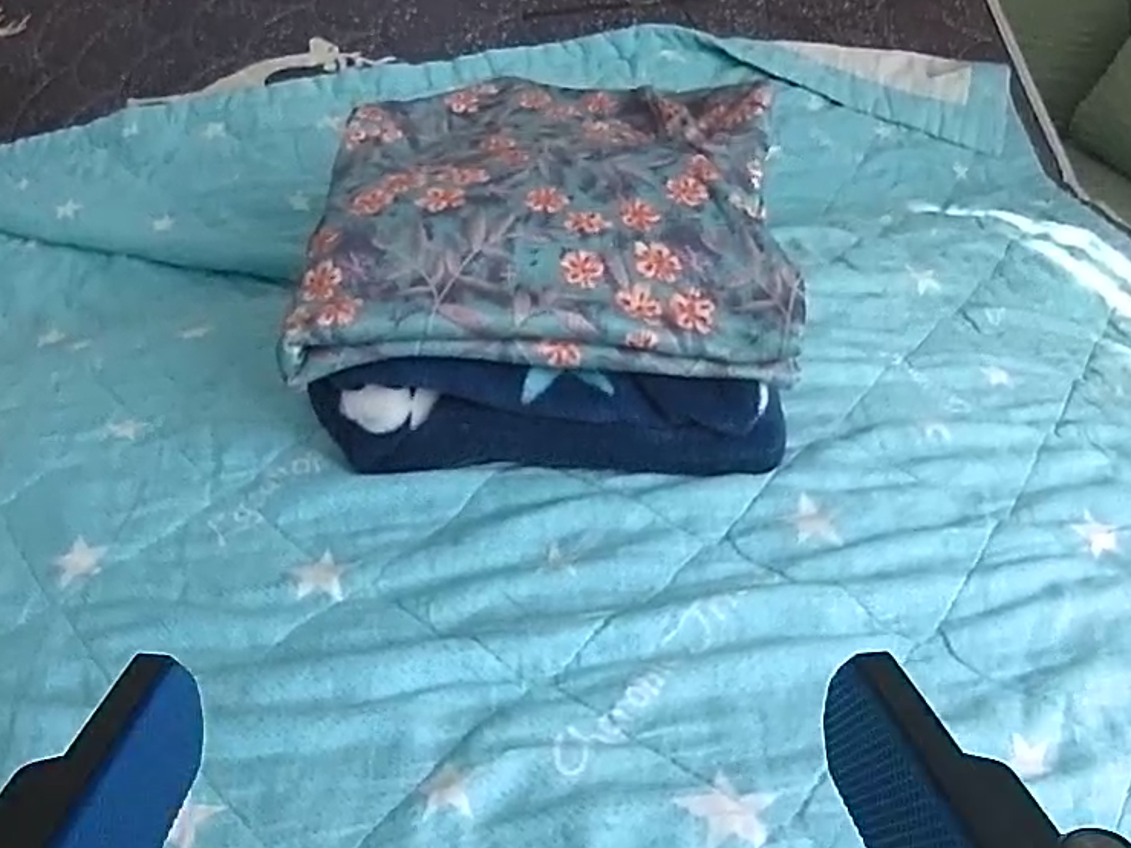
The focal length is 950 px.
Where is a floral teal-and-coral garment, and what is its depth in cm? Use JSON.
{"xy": [530, 225], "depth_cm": 37.9}
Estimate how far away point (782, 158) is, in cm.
83.2
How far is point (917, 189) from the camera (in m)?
0.821
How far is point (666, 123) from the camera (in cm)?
46.9
